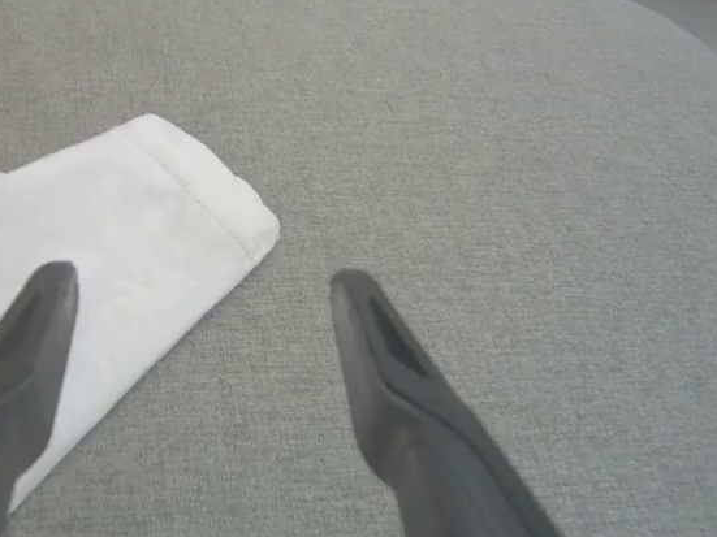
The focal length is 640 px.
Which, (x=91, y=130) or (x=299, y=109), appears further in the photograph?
(x=299, y=109)

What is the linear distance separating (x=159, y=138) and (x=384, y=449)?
0.512 feet

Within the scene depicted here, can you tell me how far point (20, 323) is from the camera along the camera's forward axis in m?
0.082

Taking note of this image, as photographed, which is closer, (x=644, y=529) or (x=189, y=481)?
(x=189, y=481)

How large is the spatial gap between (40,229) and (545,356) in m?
0.167

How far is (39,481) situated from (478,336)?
0.145m

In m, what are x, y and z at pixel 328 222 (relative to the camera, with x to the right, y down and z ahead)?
(-0.011, -0.017, 0.242)

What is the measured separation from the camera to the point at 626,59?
0.387 m

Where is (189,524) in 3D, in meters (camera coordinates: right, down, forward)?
(-0.042, 0.066, 0.163)

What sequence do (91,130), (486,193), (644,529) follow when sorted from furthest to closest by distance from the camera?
(486,193)
(91,130)
(644,529)

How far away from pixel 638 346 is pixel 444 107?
12.8 centimetres

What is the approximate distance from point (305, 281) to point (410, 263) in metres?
0.041

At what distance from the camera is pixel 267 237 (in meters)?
0.219

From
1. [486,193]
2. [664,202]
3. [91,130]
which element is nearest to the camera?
[91,130]

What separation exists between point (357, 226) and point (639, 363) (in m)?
0.101

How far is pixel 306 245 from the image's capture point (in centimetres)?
23.2

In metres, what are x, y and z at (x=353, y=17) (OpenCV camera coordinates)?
(-0.002, -0.135, 0.349)

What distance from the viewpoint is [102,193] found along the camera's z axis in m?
0.190

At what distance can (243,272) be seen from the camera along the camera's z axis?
210mm

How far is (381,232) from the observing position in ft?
0.811

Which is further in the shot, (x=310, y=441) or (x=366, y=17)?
(x=366, y=17)

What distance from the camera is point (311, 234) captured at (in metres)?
0.236

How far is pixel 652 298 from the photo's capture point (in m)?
0.267
